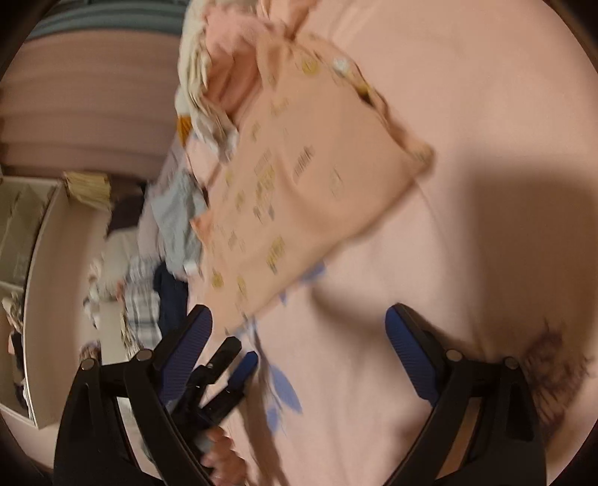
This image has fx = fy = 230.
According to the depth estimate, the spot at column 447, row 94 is 3.1 inches from the camera.
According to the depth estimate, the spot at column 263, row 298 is 8.0 inches from the camera.
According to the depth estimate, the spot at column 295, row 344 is 6.3 inches from the camera.
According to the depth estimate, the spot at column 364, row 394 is 4.0 inches from the camera.
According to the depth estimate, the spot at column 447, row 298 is 3.1 inches from the camera.
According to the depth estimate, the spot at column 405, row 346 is 3.1 inches from the camera.
